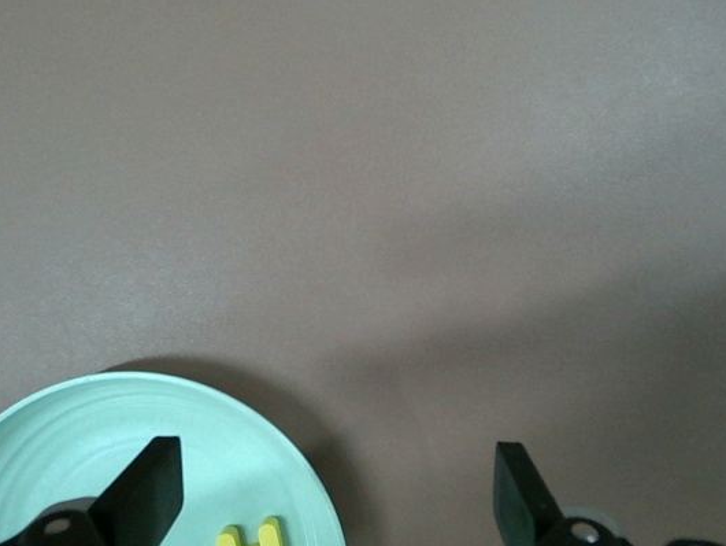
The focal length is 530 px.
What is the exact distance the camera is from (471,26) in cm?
26.4

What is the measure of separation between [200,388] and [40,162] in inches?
5.60

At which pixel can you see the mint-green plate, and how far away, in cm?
(13, 460), 26.1 cm

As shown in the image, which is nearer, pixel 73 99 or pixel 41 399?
pixel 41 399

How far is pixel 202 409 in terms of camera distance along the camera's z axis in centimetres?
26.0

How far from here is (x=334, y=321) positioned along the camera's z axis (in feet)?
0.879

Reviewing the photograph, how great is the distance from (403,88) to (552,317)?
0.138m

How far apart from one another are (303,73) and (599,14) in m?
0.153

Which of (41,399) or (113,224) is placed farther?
(113,224)

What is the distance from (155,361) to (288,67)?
0.531 ft

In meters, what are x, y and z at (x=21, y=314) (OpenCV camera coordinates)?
(-0.173, 0.021, 0.269)

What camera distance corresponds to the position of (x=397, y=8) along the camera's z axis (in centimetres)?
26.4

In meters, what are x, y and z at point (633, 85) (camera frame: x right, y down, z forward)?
(0.137, -0.095, 0.264)

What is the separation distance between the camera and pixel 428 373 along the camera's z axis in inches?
10.56

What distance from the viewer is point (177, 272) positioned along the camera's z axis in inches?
10.55

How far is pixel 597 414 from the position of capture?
26.8 cm

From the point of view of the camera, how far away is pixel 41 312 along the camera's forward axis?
0.884 feet
